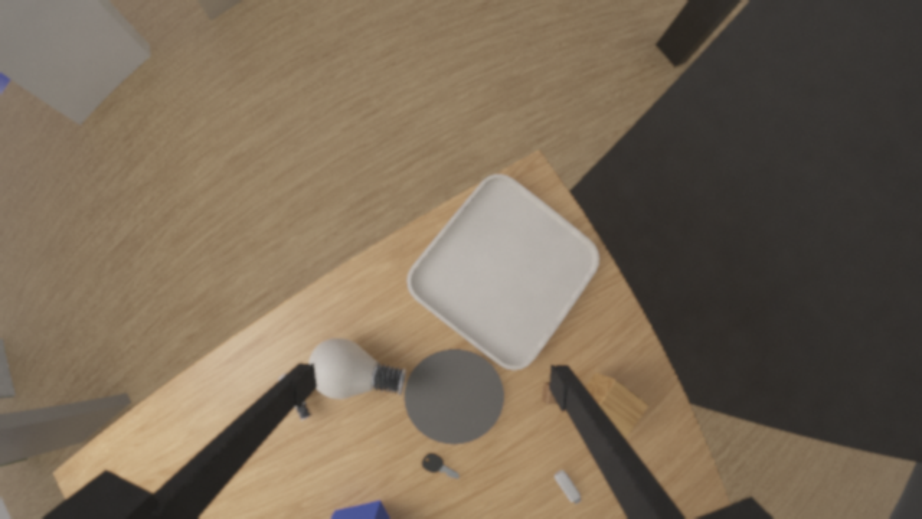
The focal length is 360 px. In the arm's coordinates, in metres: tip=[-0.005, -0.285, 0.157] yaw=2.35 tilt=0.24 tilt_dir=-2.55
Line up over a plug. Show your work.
Plug: at (568, 486)
Where the gripper would land: (438, 338)
Error right in the image ≈ 0.129 m
Error up in the image ≈ -0.161 m
Image right, in the arm's axes = (cos(yaw), sin(yaw)) = (cos(2.35), sin(2.35)) = (-0.703, 0.711)
Image up, in the arm's axes = (-sin(yaw), cos(yaw)) = (-0.711, -0.703)
Move = error right × image right + error up × image up = 0.129 × (-0.703, 0.711) + (-0.161) × (-0.711, -0.703) = (0.024, 0.205) m
New position = tip + move = (-0.005, -0.285) + (0.024, 0.205) = (0.019, -0.080) m
Distance to move = √(0.024² + 0.205²) = 0.206 m
Lined up before the move (within 0.02 m)? 0.206 ≥ 0.02, so no
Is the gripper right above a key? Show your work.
Key: at (437, 466)
Where the gripper would land: (438, 338)
Error right in the image ≈ -0.003 m
Error up in the image ≈ -0.128 m
Image right, in the arm's axes = (cos(yaw), sin(yaw)) = (cos(2.35), sin(2.35)) = (-0.703, 0.711)
Image up, in the arm's axes = (-sin(yaw), cos(yaw)) = (-0.711, -0.703)
Move = error right × image right + error up × image up = -0.003 × (-0.703, 0.711) + (-0.128) × (-0.711, -0.703) = (0.093, 0.088) m
New position = tip + move = (-0.005, -0.285) + (0.093, 0.088) = (0.088, -0.197) m
Distance to move = √(0.093² + 0.088²) = 0.128 m
Lined up (within 0.02 m)? 0.128 ≥ 0.02, so no
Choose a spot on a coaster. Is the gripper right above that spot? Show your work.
Coaster: at (454, 397)
Where the gripper would land: (438, 338)
Error right in the image ≈ 0.015 m
Error up in the image ≈ -0.056 m
Image right, in the arm's axes = (cos(yaw), sin(yaw)) = (cos(2.35), sin(2.35)) = (-0.703, 0.711)
Image up, in the arm's axes = (-sin(yaw), cos(yaw)) = (-0.711, -0.703)
Move = error right × image right + error up × image up = 0.015 × (-0.703, 0.711) + (-0.056) × (-0.711, -0.703) = (0.029, 0.050) m
New position = tip + move = (-0.005, -0.285) + (0.029, 0.050) = (0.024, -0.235) m
Distance to move = √(0.029² + 0.050²) = 0.058 m
Lined up (within 0.02 m)? 0.058 ≥ 0.02, so no
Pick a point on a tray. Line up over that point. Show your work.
Tray: at (504, 271)
Where the gripper would land: (438, 338)
Error right in the image ≈ 0.064 m
Error up in the image ≈ 0.062 m
Image right, in the arm's axes = (cos(yaw), sin(yaw)) = (cos(2.35), sin(2.35)) = (-0.703, 0.711)
Image up, in the arm's axes = (-sin(yaw), cos(yaw)) = (-0.711, -0.703)
Move = error right × image right + error up × image up = 0.064 × (-0.703, 0.711) + 0.062 × (-0.711, -0.703) = (-0.089, 0.002) m
New position = tip + move = (-0.005, -0.285) + (-0.089, 0.002) = (-0.094, -0.283) m
Distance to move = √((-0.089)² + 0.002²) = 0.089 m
Lined up before the move (within 0.02 m)? 0.089 ≥ 0.02, so no
